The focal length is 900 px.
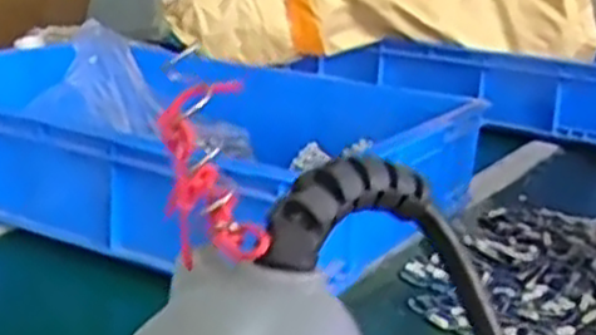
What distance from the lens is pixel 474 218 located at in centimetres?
102.2

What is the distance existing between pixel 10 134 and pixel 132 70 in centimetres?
22.7

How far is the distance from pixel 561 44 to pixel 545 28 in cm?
4.4

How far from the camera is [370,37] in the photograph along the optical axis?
1.495m

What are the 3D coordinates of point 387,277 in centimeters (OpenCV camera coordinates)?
(7.9, 9.9, 82.3)

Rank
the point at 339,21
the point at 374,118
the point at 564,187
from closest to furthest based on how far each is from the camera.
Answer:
the point at 374,118 → the point at 564,187 → the point at 339,21

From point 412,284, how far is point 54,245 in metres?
0.328

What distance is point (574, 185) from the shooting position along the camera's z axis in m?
1.315

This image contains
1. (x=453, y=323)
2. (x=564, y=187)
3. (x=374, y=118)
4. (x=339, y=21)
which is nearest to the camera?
(x=453, y=323)

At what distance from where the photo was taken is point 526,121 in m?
1.341

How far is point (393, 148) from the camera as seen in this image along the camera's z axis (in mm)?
902

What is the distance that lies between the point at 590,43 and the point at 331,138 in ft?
1.818

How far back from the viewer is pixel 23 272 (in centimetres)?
78.9

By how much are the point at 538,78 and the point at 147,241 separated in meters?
0.718

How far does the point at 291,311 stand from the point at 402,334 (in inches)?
24.02

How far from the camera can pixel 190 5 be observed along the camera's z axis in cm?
142.6

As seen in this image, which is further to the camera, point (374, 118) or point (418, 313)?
point (374, 118)

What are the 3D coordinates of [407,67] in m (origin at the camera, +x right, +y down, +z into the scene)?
(0.181, -0.167, 1.519)

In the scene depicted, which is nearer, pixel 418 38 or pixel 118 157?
pixel 118 157

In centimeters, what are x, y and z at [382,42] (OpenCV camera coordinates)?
(13.7, -20.6, 149.3)

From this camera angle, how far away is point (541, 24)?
4.907 feet

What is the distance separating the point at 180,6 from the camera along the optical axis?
1.416 m

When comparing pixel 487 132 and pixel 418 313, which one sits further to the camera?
pixel 487 132
